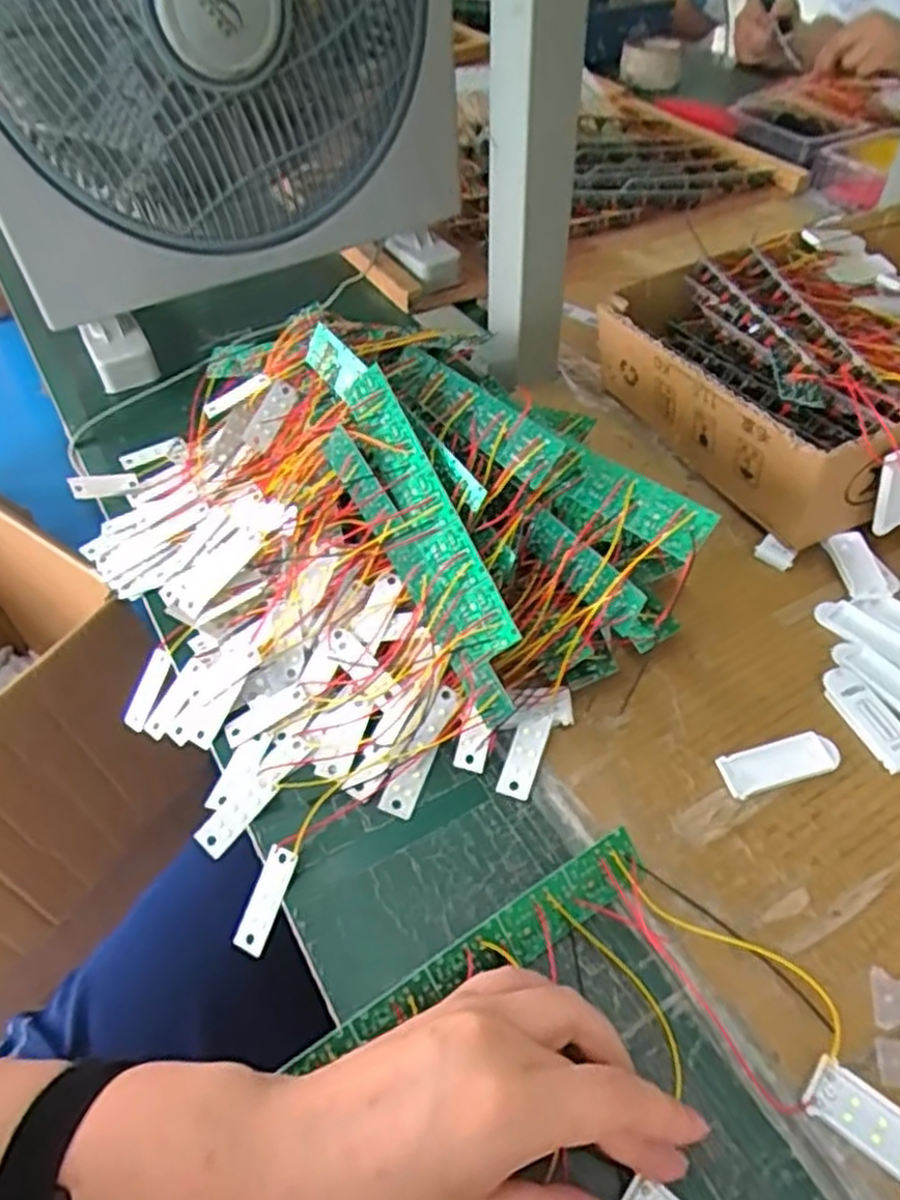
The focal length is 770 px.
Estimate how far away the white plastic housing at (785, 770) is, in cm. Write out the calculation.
Edges: (723, 781), (835, 745)
Physical span ≈ 5.7 cm
Span in the image = sqrt((835 - 723)^2 + (781 - 745)^2) = 118 px
Depth = focal length * physical span / span in the image = 770 * 5.7 / 118 = 37.2 cm
